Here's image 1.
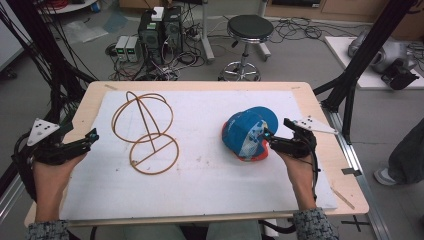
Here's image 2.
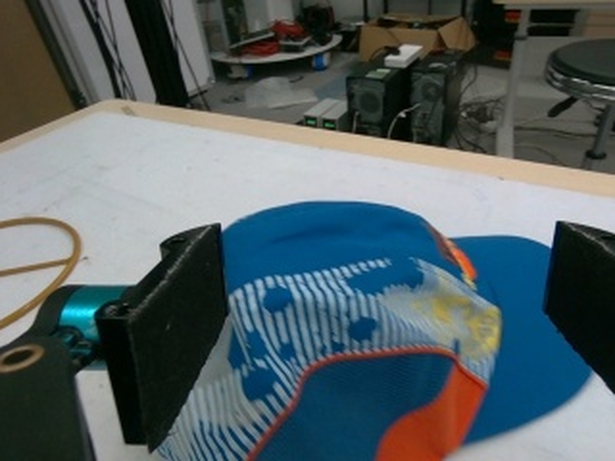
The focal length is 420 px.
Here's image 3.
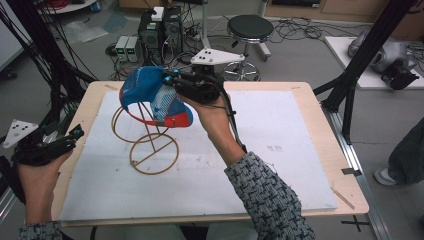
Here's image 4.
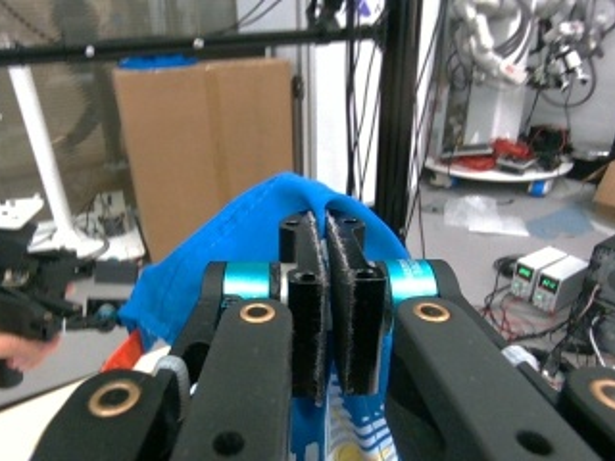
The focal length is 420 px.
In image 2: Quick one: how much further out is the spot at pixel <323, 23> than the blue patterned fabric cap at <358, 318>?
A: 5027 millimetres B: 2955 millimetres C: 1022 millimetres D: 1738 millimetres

B: 2955 millimetres

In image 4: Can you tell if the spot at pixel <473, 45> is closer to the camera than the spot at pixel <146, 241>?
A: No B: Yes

A: No

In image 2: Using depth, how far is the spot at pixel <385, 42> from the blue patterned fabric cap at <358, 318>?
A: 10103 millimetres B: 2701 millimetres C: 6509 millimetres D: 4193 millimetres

B: 2701 millimetres

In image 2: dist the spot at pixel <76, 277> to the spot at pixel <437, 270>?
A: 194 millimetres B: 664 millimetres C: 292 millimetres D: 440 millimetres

C: 292 millimetres

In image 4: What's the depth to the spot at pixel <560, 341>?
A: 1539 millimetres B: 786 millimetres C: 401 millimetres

A: 1539 millimetres

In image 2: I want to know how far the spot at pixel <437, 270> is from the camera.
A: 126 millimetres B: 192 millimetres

B: 192 millimetres

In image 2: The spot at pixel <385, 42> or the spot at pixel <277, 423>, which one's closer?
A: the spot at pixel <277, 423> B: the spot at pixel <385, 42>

A: the spot at pixel <277, 423>

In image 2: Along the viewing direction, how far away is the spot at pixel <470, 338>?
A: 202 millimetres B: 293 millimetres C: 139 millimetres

A: 202 millimetres

